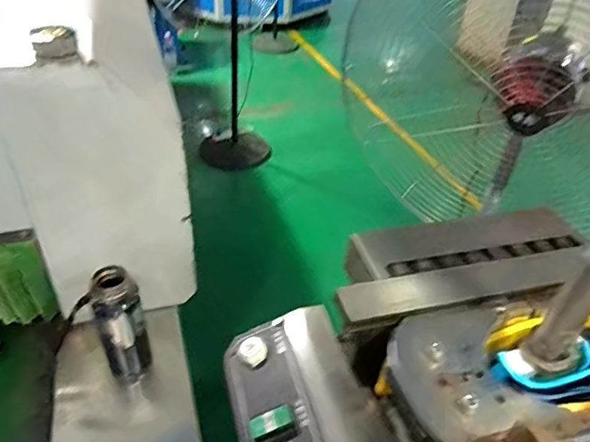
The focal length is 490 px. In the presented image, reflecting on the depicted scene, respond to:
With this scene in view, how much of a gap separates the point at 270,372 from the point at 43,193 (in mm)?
490

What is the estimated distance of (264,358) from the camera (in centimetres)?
66.7

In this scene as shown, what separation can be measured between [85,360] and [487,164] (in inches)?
38.54

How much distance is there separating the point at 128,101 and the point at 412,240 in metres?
0.493

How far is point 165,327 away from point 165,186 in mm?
323

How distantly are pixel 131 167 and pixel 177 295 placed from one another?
1.007 feet

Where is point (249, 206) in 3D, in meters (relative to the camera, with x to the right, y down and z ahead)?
(-0.256, -0.081, 2.740)

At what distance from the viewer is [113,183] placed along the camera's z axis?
2.776 feet

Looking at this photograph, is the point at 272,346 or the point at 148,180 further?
the point at 148,180

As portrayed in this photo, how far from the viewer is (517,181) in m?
1.097

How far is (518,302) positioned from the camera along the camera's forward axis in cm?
64.7

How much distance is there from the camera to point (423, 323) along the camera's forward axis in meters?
0.588

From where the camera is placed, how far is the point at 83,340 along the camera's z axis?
0.977 m

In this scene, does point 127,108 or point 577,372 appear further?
point 127,108

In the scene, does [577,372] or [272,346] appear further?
[272,346]

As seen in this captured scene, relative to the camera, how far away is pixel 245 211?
106.89 inches

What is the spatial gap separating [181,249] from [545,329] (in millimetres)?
667

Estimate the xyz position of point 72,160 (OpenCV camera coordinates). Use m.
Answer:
(-0.364, -0.099, 0.785)

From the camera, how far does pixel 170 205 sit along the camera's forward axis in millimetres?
909

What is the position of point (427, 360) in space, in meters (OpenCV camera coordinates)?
(0.146, 0.154, 0.543)

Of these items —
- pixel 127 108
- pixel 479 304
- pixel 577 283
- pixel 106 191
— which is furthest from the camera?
pixel 106 191

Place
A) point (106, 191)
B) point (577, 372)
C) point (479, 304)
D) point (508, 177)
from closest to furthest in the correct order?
point (577, 372) → point (479, 304) → point (106, 191) → point (508, 177)

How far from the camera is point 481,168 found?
3.816 feet
